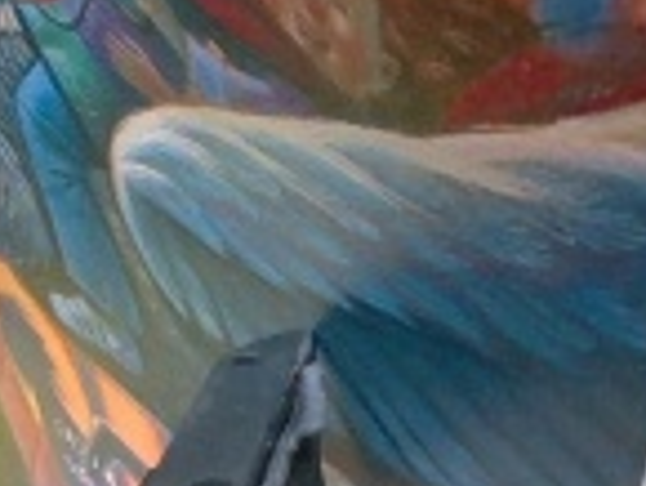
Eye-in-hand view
**Quick one: depth of the spot at column 474, row 193?**
3.0 inches.

**Where along the depth axis is the spot at column 247, row 483, counting from the camera?**
2.8 inches.

**depth of the spot at column 238, row 6**
3.5 inches.

**What distance is there between the spot at column 318, row 367 and the spot at column 474, row 193?**
1.1 inches.

**Check: the spot at column 318, row 367 nearer than 6 inches to camera? True or false?**
True.

**Depth-wise, which is further back, the spot at column 86, row 292 or the spot at column 171, row 202?**
The spot at column 86, row 292.

